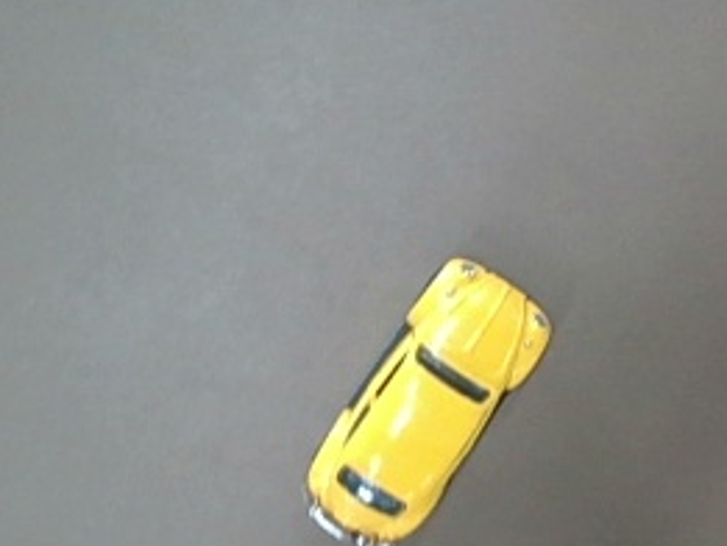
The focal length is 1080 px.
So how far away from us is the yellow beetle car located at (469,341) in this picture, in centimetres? That's 37.9 cm.
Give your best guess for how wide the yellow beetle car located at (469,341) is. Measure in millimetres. Approximately 45 mm.
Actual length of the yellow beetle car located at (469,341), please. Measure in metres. I'd say 0.112 m.
